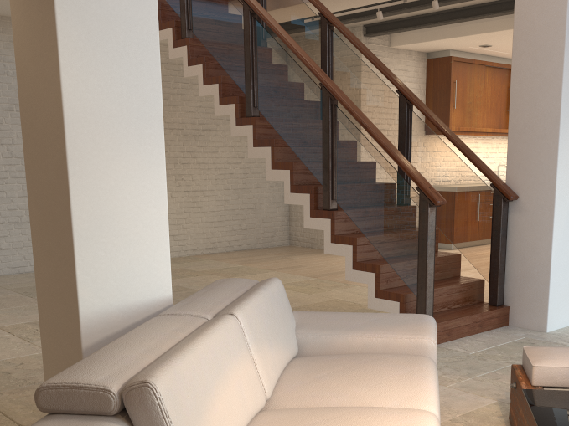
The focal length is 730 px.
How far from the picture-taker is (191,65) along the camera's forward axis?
23.9ft

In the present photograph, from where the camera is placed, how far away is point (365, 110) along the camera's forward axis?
683cm

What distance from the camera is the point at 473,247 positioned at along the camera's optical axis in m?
5.94

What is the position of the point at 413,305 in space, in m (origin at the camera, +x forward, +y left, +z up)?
(5.37, -0.96, -0.69)

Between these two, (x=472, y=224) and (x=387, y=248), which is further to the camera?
(x=472, y=224)

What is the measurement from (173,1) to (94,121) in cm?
473

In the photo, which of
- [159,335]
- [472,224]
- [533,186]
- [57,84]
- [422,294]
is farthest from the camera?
[472,224]

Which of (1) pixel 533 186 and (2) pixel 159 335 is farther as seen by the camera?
(1) pixel 533 186

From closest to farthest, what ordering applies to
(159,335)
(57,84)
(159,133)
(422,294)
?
1. (159,335)
2. (57,84)
3. (159,133)
4. (422,294)

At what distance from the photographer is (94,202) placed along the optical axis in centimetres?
312

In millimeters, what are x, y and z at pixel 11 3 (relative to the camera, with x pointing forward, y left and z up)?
(3326, 1142, 864)

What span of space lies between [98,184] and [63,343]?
728mm

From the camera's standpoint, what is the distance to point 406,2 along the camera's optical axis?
7655 mm

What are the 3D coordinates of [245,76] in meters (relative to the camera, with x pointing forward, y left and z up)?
(6.66, 0.33, 1.17)

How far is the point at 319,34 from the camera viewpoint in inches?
286

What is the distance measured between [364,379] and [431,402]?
12.7 inches

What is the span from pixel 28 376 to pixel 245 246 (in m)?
6.42

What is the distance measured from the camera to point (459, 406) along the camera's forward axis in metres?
3.84

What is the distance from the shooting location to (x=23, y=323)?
20.1 feet

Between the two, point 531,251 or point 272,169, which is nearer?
point 531,251

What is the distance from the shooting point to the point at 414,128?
6386 millimetres

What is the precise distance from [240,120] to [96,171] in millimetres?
3676

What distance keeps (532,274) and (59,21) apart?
13.1ft
